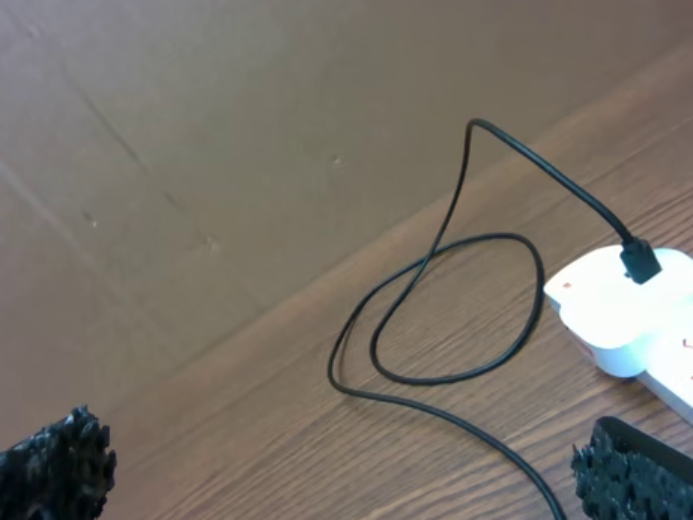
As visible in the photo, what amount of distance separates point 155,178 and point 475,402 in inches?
17.93

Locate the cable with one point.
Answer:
[456,256]

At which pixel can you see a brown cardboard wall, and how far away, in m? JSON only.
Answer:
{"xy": [178, 158], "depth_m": 0.582}

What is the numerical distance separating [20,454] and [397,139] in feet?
1.818

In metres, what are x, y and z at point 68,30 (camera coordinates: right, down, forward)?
(-0.300, -0.247, 0.526)

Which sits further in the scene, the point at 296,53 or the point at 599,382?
the point at 296,53

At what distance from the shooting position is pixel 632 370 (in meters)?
0.242

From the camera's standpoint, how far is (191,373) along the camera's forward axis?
25.37 inches

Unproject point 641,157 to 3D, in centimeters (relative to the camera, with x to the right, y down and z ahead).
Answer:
(26.0, -9.1, 42.4)

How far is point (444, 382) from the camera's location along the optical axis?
0.354 metres

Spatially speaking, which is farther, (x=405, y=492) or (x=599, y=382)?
(x=405, y=492)

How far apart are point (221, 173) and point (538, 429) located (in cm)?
45.4

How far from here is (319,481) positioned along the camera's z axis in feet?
1.155

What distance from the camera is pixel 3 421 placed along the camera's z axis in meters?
0.700

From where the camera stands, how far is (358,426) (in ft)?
1.224

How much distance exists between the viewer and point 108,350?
0.669 meters

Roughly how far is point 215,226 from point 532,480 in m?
0.473

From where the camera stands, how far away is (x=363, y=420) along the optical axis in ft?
1.228

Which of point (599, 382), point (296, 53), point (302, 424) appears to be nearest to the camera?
point (599, 382)
